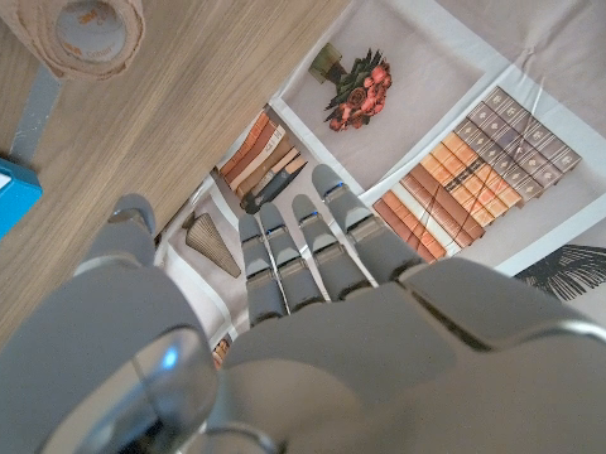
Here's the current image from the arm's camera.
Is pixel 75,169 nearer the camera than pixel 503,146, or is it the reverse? pixel 75,169
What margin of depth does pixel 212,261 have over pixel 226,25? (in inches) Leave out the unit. 8.9
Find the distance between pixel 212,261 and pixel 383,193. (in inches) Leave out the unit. 12.3
